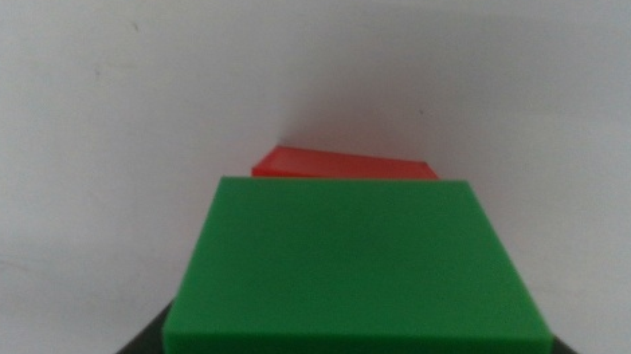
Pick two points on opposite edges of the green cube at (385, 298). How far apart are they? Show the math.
Real span ≈ 5.0 cm
Endpoints: (176, 298), (530, 298)
Span in the image = 530 - 176 = 354 px
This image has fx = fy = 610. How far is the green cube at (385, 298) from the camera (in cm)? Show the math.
Depth = focal length · real span / span in the image = 610 · 5.0 / 354 = 8.6 cm
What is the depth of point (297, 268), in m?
0.090
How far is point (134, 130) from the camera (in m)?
0.195
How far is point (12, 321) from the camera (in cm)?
20.6
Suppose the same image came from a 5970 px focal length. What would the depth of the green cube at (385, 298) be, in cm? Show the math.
Depth = focal length · real span / span in the image = 5970 · 5.0 / 354 = 84.3 cm
